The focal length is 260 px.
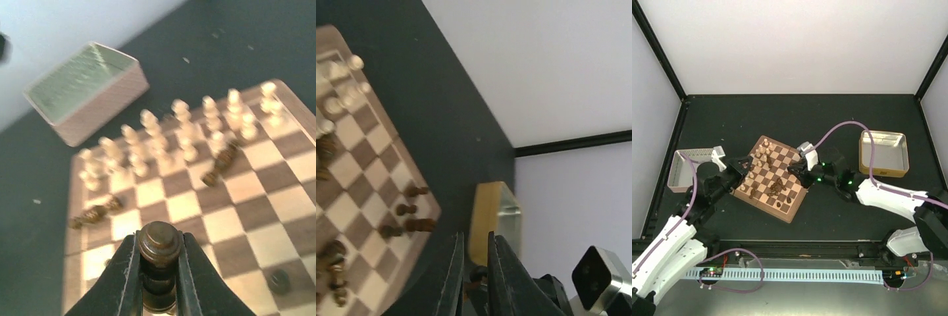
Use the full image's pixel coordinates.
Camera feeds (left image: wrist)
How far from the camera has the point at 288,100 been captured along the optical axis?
0.295 metres

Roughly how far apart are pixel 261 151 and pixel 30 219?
303mm

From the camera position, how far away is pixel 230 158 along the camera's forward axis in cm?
25.9

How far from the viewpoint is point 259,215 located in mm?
226

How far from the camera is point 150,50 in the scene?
0.520m

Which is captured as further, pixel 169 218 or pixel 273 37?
pixel 273 37

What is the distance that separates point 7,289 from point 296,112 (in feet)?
1.249

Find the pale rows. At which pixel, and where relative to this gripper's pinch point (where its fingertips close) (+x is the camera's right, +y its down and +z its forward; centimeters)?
(186, 131), offset (3.3, -6.4, 20.7)

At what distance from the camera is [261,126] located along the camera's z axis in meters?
0.284

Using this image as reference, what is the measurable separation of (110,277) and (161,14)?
2.422 feet

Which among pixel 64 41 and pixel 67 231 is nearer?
pixel 67 231

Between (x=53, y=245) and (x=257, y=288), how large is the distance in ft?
0.759

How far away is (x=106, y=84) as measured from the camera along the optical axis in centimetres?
50.7

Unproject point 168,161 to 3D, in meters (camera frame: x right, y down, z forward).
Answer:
(0.012, 0.003, 0.290)

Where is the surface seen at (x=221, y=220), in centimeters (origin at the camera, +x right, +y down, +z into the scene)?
(5.7, 5.6, 23.4)

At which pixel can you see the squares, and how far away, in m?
(252, 217), 0.227 m

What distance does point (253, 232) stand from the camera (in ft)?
0.719

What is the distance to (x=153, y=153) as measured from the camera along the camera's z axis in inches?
12.31

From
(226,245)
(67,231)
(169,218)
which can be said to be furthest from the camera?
(67,231)
